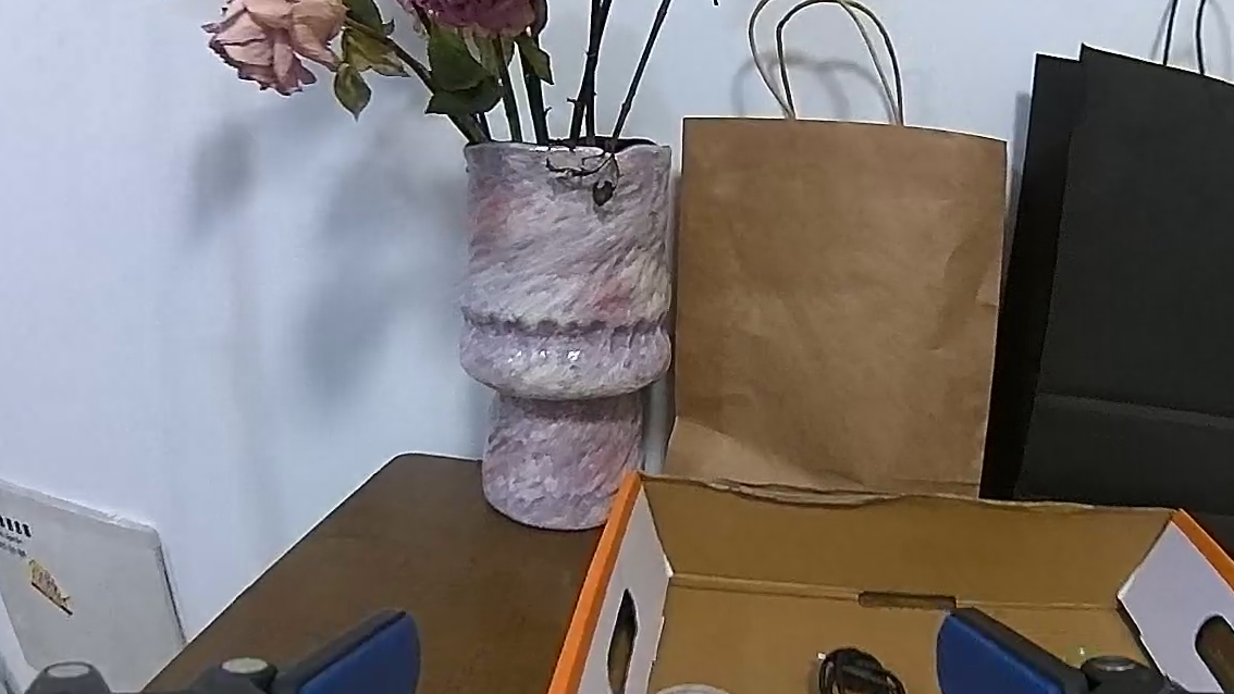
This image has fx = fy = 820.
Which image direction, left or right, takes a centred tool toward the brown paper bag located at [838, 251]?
Right
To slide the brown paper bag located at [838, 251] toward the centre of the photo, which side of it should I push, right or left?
Right
